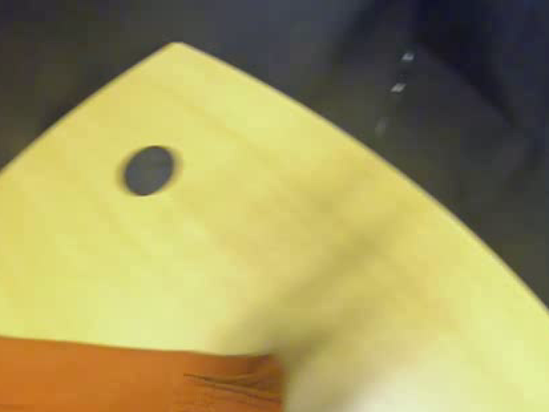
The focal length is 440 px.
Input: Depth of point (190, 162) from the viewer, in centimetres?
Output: 36.6 centimetres
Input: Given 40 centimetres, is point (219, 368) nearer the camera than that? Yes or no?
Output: Yes
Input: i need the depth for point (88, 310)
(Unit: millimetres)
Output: 304 millimetres
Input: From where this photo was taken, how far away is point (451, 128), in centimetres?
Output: 68.2 centimetres
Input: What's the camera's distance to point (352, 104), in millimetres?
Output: 696 millimetres
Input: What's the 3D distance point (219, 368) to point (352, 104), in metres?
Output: 0.561 metres
